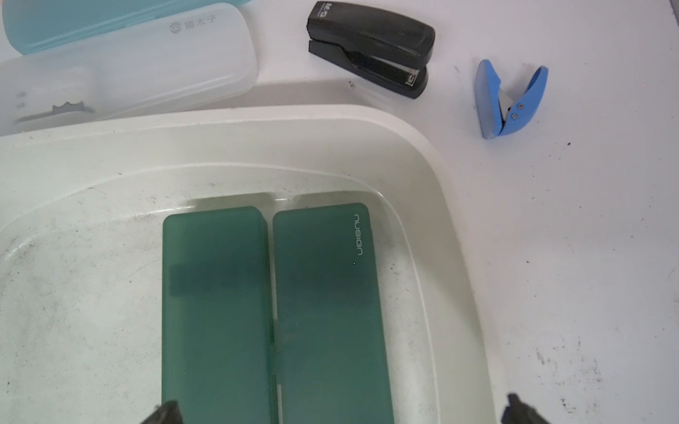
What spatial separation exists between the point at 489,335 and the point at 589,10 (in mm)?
317

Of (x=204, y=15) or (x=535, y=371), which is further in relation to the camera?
(x=204, y=15)

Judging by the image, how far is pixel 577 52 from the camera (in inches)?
11.95

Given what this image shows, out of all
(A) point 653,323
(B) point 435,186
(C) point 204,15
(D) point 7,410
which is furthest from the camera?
(C) point 204,15

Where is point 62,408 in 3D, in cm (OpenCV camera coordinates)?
(-19.1, 12.7, 21.7)

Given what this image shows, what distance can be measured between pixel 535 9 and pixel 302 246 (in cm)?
29.7

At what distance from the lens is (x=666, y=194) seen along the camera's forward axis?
26.8cm

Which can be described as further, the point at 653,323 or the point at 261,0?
the point at 261,0

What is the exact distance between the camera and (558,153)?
27.6cm

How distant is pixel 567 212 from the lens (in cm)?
26.3

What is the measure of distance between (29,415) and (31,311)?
6.6cm

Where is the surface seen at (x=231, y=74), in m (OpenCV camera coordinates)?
(-0.091, -0.107, 0.284)

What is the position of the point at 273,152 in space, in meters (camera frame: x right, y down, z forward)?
(-0.044, -0.036, 0.223)

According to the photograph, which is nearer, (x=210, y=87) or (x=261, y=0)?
(x=210, y=87)

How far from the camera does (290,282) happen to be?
0.223 metres

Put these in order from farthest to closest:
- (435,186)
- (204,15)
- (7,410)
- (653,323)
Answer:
(204,15), (653,323), (7,410), (435,186)

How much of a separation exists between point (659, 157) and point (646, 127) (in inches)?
1.02

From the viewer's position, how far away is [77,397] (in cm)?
21.9

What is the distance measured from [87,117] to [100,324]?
0.516ft

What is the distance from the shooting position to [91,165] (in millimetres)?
218

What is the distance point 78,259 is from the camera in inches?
9.61

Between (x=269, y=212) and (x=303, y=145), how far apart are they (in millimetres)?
66

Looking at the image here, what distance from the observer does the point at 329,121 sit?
19.6 centimetres
